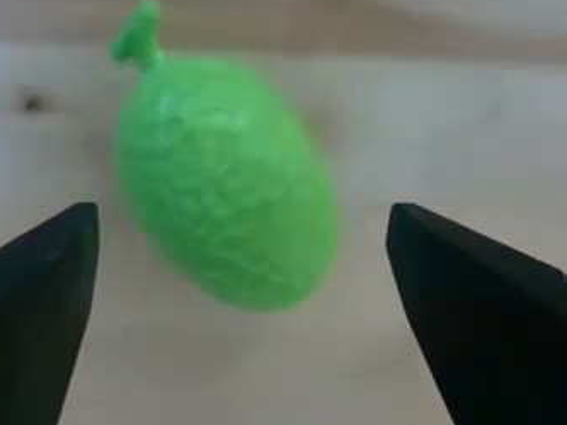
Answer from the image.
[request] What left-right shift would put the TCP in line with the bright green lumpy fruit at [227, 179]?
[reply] Just about 0.2 inches to the left.
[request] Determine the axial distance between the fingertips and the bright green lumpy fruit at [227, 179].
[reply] It's 0.9 inches.
